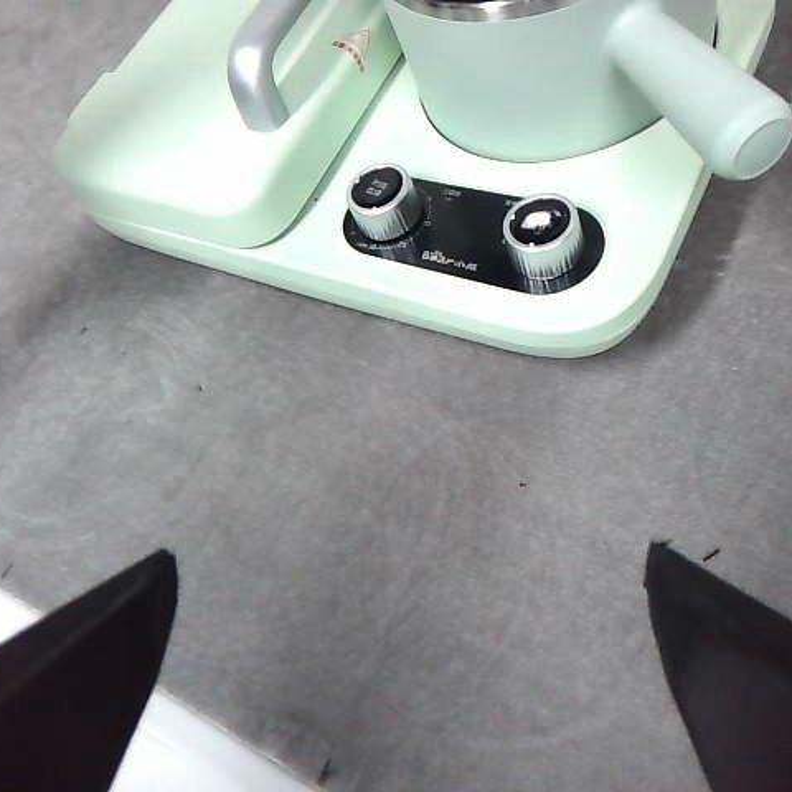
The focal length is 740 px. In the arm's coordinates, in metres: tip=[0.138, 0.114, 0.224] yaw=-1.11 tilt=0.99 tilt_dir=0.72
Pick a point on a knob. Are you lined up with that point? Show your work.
Knob: at (385, 198)
Spot straight below the gripper: (598, 746)
Gap right in the image ≈ -0.059 m
Gap up in the image ≈ 0.229 m
Image right, in the arm's axes = (cos(yaw), sin(yaw)) = (cos(-1.11), sin(-1.11)) = (0.445, -0.896)
Image up, in the arm's axes = (-sin(yaw), cos(yaw)) = (0.896, 0.445)
Move = gap right × image right + gap up × image up = -0.059 × (0.445, -0.896) + 0.229 × (0.896, 0.445) = (0.179, 0.155) m
Goal = tip + move = (0.138, 0.114) + (0.179, 0.155) = (0.317, 0.269) m
Length of the move = √(0.179² + 0.155²) = 0.237 m
Lined up (within 0.02 m)? 0.237 ≥ 0.02, so no
